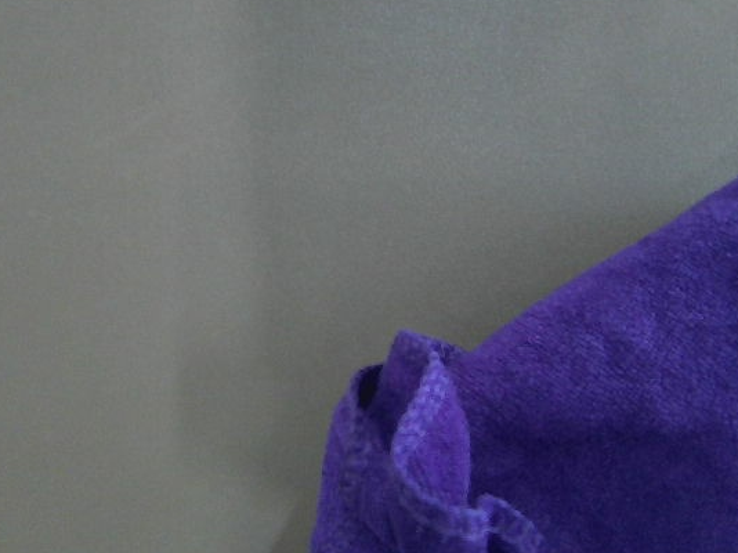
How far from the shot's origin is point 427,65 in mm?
181

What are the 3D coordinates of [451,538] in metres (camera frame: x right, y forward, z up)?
(0.016, 0.128, -0.052)

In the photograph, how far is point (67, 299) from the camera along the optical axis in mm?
191

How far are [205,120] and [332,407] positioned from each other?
0.299 feet

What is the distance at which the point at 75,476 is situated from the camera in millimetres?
191

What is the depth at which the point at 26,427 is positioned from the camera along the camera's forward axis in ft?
0.631

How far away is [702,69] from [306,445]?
0.502 ft

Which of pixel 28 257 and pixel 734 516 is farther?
pixel 28 257

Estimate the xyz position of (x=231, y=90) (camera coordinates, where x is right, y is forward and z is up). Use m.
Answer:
(-0.040, 0.187, 0.055)

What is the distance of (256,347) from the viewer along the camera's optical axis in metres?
0.186

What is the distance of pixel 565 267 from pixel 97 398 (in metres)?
0.140

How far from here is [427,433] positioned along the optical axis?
14.1cm

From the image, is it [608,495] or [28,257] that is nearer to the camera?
[608,495]

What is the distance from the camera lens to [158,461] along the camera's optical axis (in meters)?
0.189

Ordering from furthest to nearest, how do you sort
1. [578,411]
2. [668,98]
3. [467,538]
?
[668,98] → [578,411] → [467,538]

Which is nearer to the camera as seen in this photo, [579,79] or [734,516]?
[734,516]

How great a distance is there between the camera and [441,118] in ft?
0.591

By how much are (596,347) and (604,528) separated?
4.5 cm

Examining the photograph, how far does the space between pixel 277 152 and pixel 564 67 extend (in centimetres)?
8.5

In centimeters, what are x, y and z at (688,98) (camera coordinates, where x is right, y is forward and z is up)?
(8.9, 17.3, 4.9)

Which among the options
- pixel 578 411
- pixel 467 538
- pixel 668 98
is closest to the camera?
pixel 467 538

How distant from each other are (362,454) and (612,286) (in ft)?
0.236

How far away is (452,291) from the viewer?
180mm
